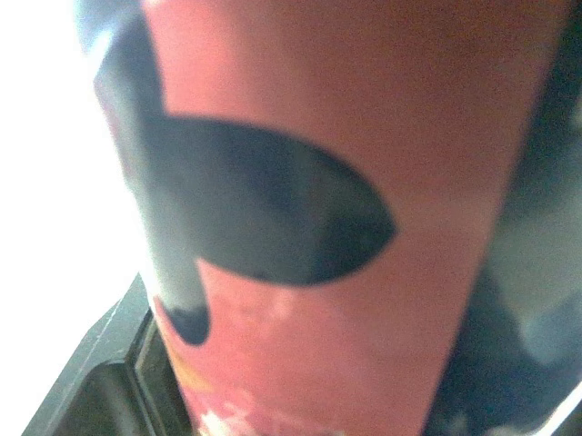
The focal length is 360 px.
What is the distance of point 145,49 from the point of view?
0.038m

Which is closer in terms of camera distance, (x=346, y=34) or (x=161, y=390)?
(x=346, y=34)

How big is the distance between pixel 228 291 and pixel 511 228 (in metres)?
0.036

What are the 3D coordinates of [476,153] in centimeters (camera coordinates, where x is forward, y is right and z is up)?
(3.6, 1.9, 0.7)

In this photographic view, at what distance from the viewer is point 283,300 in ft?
0.154

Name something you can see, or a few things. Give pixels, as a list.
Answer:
- tube (317, 228)

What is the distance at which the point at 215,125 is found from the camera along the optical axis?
1.54 inches

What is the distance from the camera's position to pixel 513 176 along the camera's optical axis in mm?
37

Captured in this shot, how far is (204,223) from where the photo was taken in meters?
0.046

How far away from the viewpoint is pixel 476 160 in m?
0.036

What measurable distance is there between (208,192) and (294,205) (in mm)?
11

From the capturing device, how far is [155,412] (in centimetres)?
6.1

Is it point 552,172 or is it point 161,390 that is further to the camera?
point 161,390

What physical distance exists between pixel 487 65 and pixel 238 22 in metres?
0.024

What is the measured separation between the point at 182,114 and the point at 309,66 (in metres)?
0.015

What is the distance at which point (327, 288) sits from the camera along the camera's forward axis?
0.045m

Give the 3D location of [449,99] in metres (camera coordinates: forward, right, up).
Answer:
(0.034, 0.015, 0.011)
